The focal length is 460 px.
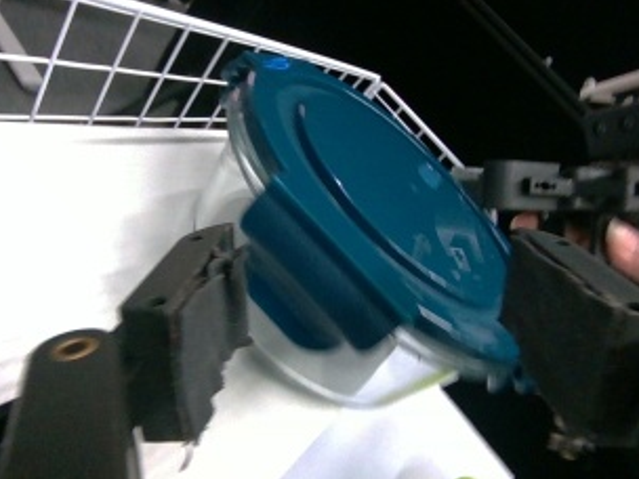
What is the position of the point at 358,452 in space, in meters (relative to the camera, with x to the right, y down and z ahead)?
(0.038, 0.205, 0.435)

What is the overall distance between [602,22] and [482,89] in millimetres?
273

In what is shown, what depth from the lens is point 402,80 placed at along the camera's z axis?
1.183 m

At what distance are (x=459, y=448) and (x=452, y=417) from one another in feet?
0.132

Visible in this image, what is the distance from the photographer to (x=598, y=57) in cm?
98.0

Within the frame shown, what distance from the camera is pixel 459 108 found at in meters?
1.129

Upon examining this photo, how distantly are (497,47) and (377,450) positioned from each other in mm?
973

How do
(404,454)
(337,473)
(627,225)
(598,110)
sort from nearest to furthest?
(627,225), (598,110), (337,473), (404,454)

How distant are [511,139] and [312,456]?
3.070ft

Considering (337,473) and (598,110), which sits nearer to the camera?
(598,110)

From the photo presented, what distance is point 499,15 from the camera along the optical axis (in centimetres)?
105.5

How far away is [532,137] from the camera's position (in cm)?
106.0

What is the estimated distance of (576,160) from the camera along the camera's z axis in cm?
102.7

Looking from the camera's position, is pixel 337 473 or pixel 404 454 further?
pixel 404 454

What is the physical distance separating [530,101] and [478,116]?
0.397 feet

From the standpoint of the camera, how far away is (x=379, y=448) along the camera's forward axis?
0.454m

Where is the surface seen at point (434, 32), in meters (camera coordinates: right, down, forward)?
(0.285, -0.513, 1.125)

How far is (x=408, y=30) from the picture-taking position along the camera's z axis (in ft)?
3.785

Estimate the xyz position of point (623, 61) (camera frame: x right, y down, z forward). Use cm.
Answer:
(65.3, -38.2, 96.0)

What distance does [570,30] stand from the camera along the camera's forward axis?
996 millimetres

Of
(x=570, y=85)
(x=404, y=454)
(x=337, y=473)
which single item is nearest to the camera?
(x=337, y=473)

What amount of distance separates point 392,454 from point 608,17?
101.9cm

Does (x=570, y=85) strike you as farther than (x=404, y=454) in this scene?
Yes
